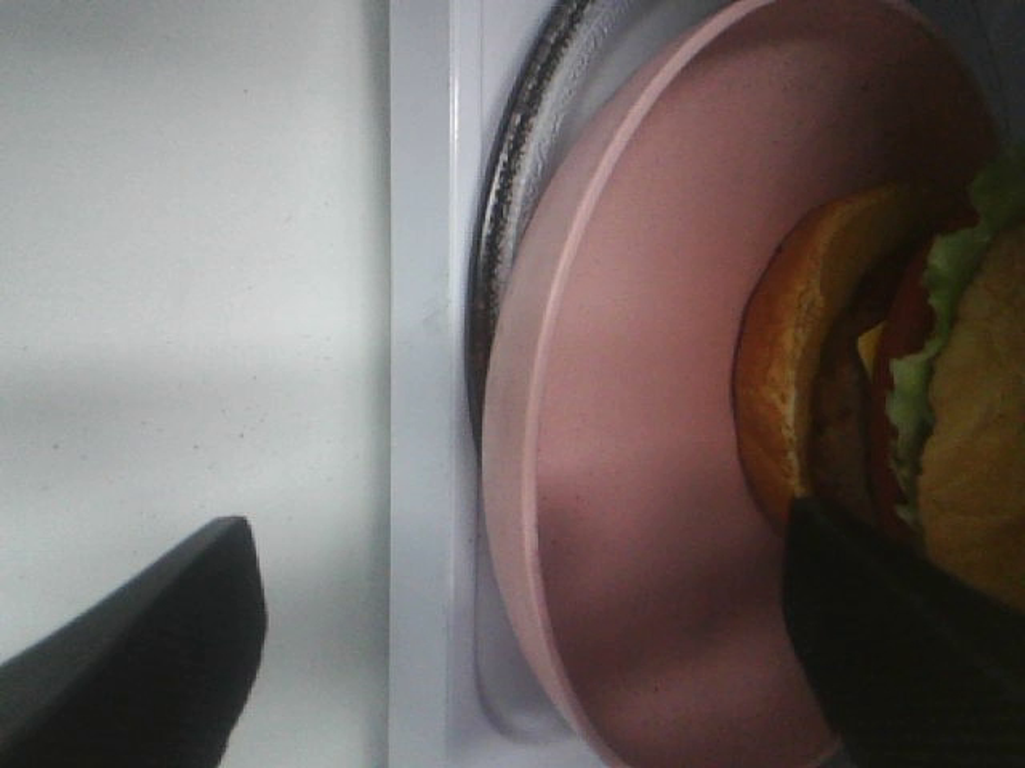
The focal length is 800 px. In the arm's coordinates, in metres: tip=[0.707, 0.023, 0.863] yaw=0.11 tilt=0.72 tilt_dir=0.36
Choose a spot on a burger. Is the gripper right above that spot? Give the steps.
Burger: at (913, 400)
Spot straight below the gripper: (242, 421)
Gap right in the picture: about 0.105 m
Gap up in the picture: about 0.011 m
Picture right, in the arm's axes = (cos(yaw), sin(yaw)) = (cos(0.11), sin(0.11)) = (0.994, 0.110)
Picture up, in the arm's axes = (-sin(yaw), cos(yaw)) = (-0.110, 0.994)
Move = gap right * picture right + gap up * picture up = 0.105 * (0.994, 0.110) + 0.011 * (-0.110, 0.994) = (0.103, 0.022) m
New position = tip + move = (0.707, 0.023) + (0.103, 0.022) = (0.810, 0.045) m
Distance to move = sqrt(0.103^2 + 0.022^2) = 0.105 m
Lined up (within 0.02 m)? 0.105 >= 0.02, so no
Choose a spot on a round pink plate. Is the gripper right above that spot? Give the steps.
Round pink plate: at (641, 400)
Spot straight below the gripper: (242, 421)
Gap right in the picture: about 0.082 m
Gap up in the picture: about 0.002 m
Picture right, in the arm's axes = (cos(yaw), sin(yaw)) = (cos(0.11), sin(0.11)) = (0.994, 0.110)
Picture up, in the arm's axes = (-sin(yaw), cos(yaw)) = (-0.110, 0.994)
Move = gap right * picture right + gap up * picture up = 0.082 * (0.994, 0.110) + 0.002 * (-0.110, 0.994) = (0.081, 0.011) m
New position = tip + move = (0.707, 0.023) + (0.081, 0.011) = (0.788, 0.034) m
Distance to move = sqrt(0.081^2 + 0.011^2) = 0.082 m
Lined up (within 0.02 m)? 0.082 >= 0.02, so no
